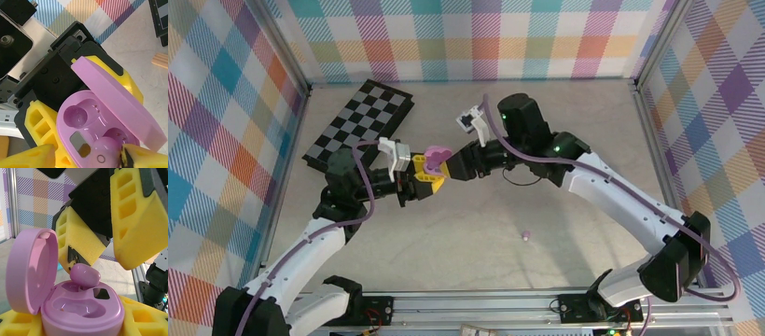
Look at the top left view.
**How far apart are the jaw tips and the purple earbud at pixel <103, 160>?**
0.009 m

